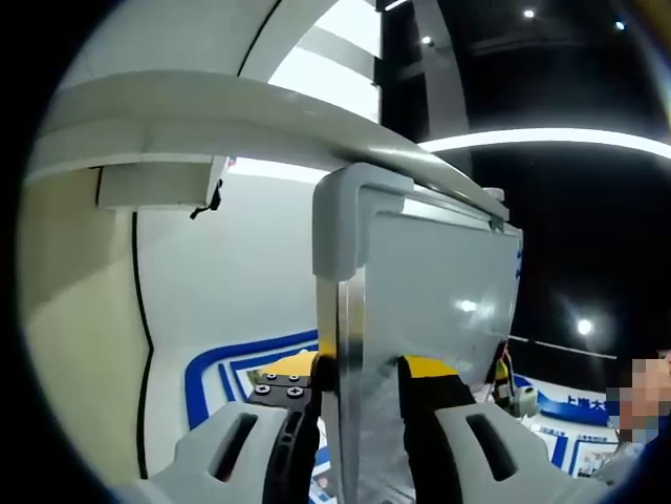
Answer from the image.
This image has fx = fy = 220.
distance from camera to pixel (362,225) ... 8.9 cm
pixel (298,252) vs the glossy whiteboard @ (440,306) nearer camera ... the glossy whiteboard @ (440,306)
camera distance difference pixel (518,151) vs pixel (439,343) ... 124.6 cm
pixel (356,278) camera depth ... 8.9 cm
